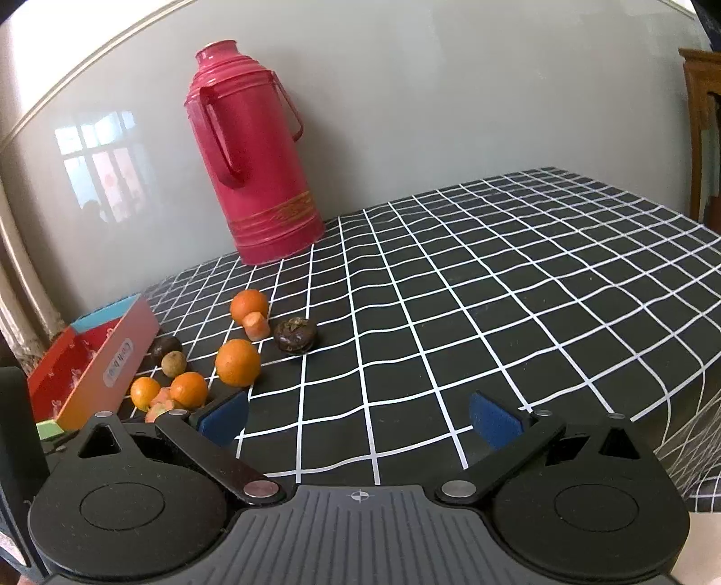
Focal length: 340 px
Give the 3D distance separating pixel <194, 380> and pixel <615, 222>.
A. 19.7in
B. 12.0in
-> A.
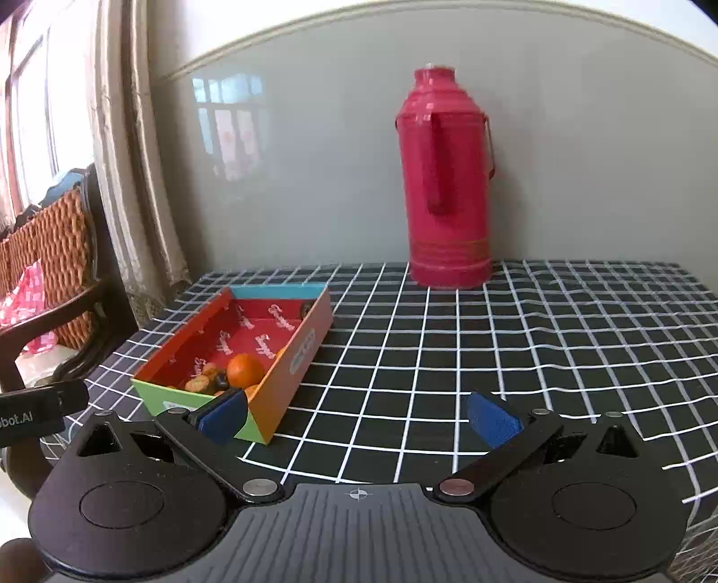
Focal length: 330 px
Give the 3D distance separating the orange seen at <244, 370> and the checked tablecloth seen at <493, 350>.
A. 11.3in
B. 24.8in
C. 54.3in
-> A.
